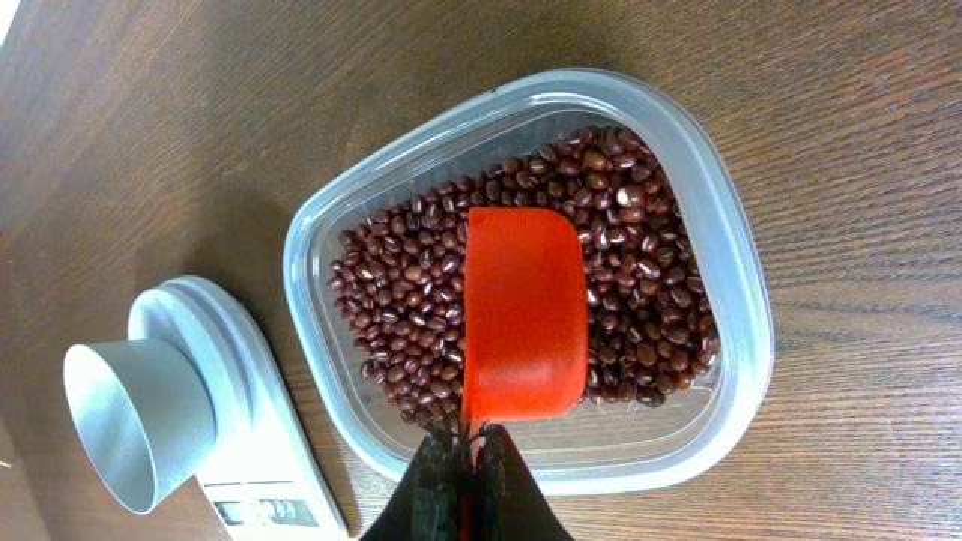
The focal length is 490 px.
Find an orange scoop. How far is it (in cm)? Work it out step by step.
Pixel: (526, 307)
Edge pixels: (525, 209), (525, 418)
Span in pixels = 418 - 209 = 209 px
True span ≈ 4.8 cm
Depth = focal length · true span / span in pixels = 490 · 4.8 / 209 = 11.3 cm
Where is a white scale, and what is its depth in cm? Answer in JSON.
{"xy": [259, 475], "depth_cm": 35.2}
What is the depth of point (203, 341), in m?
0.319
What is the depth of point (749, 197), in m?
0.167
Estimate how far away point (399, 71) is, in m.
0.235
